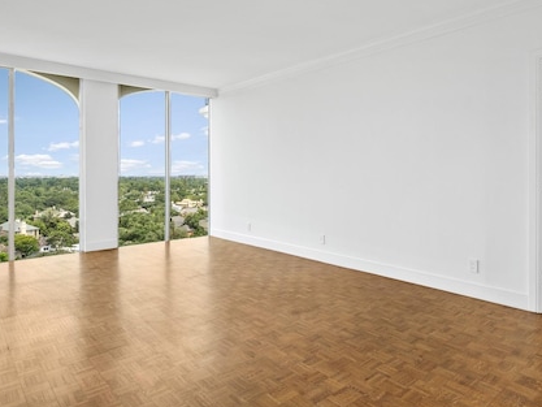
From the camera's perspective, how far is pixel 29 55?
5.57m

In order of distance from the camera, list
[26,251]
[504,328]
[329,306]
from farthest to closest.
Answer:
[26,251]
[329,306]
[504,328]

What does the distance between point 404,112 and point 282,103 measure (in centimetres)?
229

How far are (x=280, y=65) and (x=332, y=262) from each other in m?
3.00

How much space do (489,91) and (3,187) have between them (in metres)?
6.35

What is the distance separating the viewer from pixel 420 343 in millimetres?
2937

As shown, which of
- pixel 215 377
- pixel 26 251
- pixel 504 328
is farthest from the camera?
pixel 26 251

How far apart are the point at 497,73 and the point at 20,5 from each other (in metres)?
4.65

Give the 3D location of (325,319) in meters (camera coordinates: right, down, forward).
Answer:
(0.49, 1.00, 3.49)

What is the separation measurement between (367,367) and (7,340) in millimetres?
2712

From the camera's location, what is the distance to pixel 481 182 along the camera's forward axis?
12.5 feet

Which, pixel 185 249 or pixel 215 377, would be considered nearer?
pixel 215 377

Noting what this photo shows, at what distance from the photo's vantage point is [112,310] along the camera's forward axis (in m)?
3.85

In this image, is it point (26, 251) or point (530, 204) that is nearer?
point (530, 204)

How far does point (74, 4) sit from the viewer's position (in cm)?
382

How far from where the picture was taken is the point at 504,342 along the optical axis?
9.57ft

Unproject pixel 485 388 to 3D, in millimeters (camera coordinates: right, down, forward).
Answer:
(1270, 1085, 2323)

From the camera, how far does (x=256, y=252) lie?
20.9 feet

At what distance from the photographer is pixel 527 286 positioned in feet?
11.6

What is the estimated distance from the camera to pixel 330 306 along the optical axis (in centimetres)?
382

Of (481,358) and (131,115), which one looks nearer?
(481,358)

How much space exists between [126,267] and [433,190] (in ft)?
13.4

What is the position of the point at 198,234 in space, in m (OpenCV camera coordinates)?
(-1.42, 0.60, 8.00)
